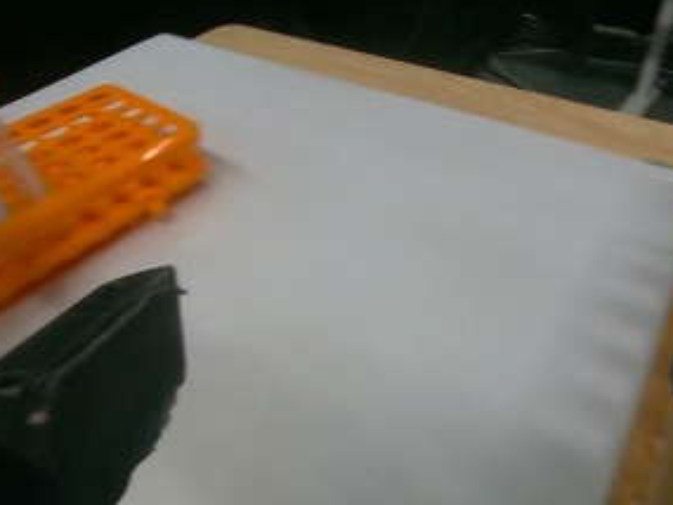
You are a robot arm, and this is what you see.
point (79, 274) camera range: 13 inches
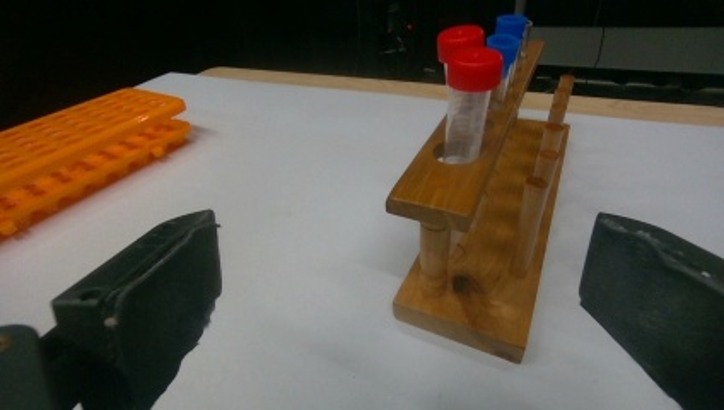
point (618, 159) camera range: 12 inches
